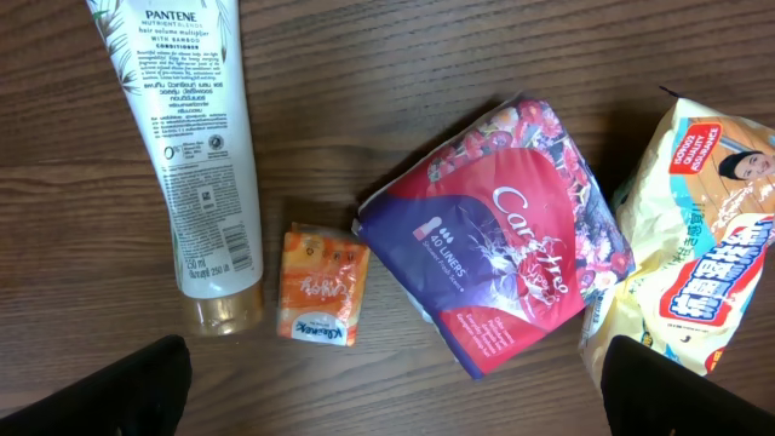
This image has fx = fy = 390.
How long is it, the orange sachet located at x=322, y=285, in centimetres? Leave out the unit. 7.5
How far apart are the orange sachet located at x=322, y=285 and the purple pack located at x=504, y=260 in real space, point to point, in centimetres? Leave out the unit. 11.0
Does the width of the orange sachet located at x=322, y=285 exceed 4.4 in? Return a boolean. false
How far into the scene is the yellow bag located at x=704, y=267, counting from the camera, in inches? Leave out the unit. 9.5
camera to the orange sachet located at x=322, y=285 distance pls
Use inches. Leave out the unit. 9.6
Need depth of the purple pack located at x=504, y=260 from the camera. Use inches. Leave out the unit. 8.4
